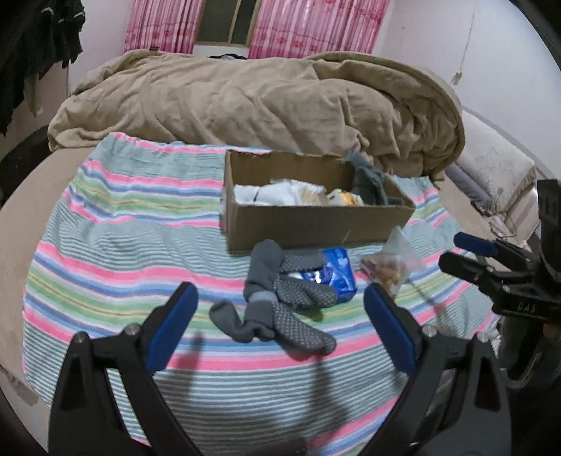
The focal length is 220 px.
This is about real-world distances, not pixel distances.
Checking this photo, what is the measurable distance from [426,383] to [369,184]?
30.1cm

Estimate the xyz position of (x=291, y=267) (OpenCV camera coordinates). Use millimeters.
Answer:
(13, 40, 212)

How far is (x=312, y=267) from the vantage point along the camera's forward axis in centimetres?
21.2

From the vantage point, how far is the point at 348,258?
232mm

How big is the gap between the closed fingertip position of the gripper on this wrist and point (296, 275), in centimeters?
8.4

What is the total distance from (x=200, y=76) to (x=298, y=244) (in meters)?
0.531

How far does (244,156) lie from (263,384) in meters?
0.268

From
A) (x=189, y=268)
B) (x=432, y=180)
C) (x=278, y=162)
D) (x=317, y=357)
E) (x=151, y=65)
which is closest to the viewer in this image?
(x=317, y=357)

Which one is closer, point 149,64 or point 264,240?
point 264,240

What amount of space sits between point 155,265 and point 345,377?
207 mm

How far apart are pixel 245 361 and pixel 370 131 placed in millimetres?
514

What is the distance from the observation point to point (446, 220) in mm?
413

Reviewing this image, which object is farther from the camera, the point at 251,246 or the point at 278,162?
the point at 278,162

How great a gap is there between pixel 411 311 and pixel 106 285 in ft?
1.174

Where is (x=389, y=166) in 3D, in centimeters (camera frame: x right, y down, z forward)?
(29.6, -16.2, 50.7)

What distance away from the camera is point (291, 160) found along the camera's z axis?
306mm

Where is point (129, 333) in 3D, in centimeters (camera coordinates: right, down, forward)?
(-5.9, 4.2, 6.2)

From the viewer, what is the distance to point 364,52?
77.61 inches

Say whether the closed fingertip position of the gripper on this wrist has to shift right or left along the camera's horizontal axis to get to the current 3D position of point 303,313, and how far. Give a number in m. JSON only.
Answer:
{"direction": "right", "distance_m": 0.024}

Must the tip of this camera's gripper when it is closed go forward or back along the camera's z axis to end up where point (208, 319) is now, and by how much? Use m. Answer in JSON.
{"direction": "forward", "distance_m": 0.034}

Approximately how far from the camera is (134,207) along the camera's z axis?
0.852 feet

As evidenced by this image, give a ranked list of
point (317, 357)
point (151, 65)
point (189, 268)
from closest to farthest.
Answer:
1. point (317, 357)
2. point (189, 268)
3. point (151, 65)

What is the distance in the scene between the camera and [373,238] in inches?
11.31

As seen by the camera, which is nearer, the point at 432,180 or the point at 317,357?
the point at 317,357

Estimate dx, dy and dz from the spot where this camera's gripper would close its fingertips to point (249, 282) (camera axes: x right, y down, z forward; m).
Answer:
(-0.026, 0.014, 0.054)

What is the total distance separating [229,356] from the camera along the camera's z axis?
146 millimetres

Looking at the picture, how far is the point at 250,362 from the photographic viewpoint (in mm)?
146
